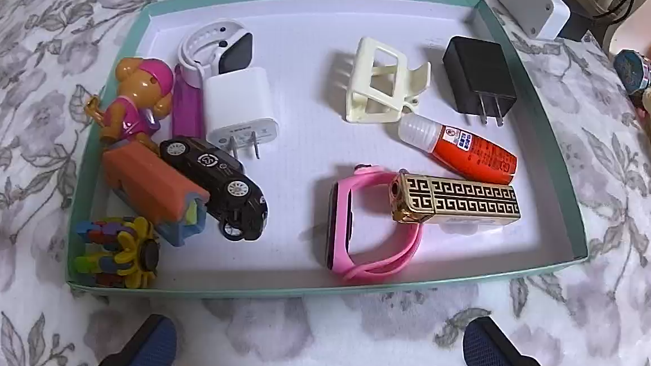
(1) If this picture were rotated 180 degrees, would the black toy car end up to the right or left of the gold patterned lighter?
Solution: Right
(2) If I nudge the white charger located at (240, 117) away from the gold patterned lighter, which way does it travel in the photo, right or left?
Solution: Left
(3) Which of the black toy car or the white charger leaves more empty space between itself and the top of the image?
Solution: The black toy car
